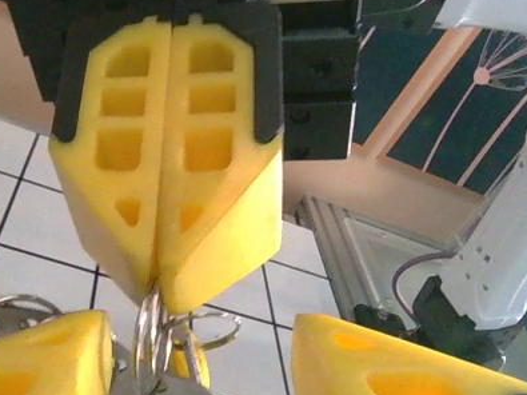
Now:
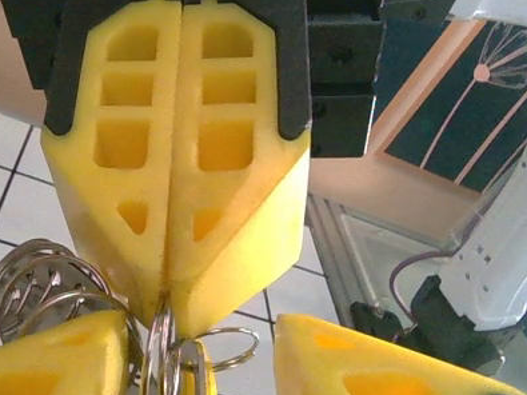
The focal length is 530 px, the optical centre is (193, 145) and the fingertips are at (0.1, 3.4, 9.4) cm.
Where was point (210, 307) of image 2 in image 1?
[193, 288]
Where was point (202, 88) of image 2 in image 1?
[188, 100]
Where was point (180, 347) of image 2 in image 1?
[170, 327]
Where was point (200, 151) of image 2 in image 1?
[186, 154]
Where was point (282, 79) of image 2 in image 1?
[258, 90]
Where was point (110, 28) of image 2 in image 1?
[109, 48]
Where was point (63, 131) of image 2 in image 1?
[68, 139]
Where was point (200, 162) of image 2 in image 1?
[186, 164]
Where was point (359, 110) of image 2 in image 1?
[341, 115]
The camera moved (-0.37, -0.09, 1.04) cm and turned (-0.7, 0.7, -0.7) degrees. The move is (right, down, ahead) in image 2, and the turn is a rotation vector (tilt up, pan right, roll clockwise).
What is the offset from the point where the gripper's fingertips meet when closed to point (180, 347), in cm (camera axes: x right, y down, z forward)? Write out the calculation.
Match in image 1: (170, 327)
Lens distortion: small
With the camera's turn undone = (170, 327) rotated by (0.7, -0.7, 0.7) degrees = (161, 320)
Shift in y = 320 - 347 = -27 px
Pixels from centre = 320 - 145 = 175 px
Depth = (focal length * move down - pixels from centre * move ahead) / shift = (530 * (-0.09) - 175 * 1.04) / (-27) = (-47.7 - 182) / (-27) = -229.7 / (-27) = 8.5 cm
Right of the camera = (x - centre x) * depth / focal length = (180 - 193) * 8.5 / 530 = -0.2 cm
Down from the camera = (y - centre y) * depth / focal length = (347 - 145) * 8.5 / 530 = 3.2 cm
From the fingertips = (right, down, depth) - fingertips = (-0.2, 3.2, 8.5) - (0.1, 3.4, 9.4) = (-0.3, -0.2, -0.9) cm
Between the fingers? yes
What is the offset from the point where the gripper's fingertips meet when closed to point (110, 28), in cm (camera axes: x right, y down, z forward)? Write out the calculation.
Match in image 1: (109, 48)
Lens distortion: too large to triangulate
Estimated depth: about 11.2 cm
Right of the camera = (x - centre x) * depth / focal length = (110 - 193) * 11.2 / 530 = -1.8 cm
Down from the camera = (y - centre y) * depth / focal length = (28 - 145) * 11.2 / 530 = -2.5 cm
From the fingertips = (right, down, depth) - fingertips = (-1.8, -2.5, 11.2) - (0.1, 3.4, 9.4) = (-1.9, -5.9, 1.8) cm
Between the fingers? no
